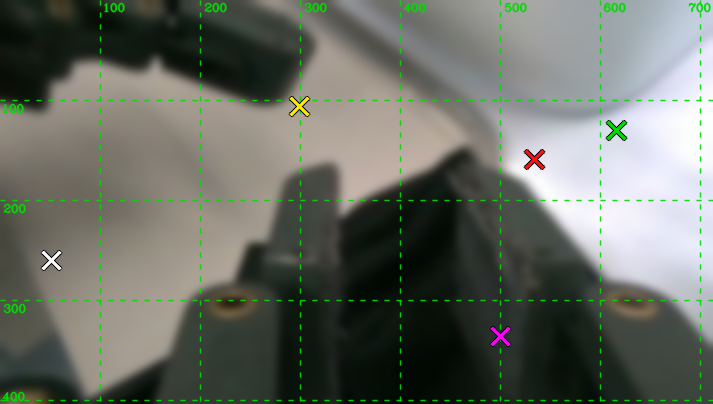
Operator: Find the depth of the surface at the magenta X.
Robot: 8.5 centimeters
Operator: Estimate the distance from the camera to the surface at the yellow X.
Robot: 23.6 centimeters
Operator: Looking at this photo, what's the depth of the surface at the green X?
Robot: 20.0 centimeters
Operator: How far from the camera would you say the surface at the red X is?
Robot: 20.0 centimeters
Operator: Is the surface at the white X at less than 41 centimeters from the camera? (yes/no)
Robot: Yes
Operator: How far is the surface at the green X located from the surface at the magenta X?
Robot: 14.2 centimeters
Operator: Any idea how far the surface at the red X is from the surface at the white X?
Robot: 18.1 centimeters
